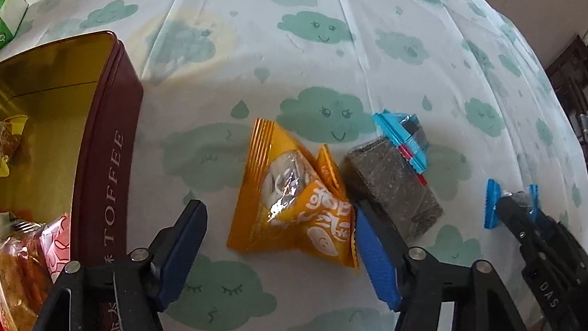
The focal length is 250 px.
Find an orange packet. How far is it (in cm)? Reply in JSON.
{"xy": [295, 200], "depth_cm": 10.5}
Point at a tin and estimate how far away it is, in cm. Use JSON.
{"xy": [109, 155], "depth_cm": 10.6}
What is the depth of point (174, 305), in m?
0.103
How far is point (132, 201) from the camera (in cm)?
12.4
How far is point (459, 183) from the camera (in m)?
0.155
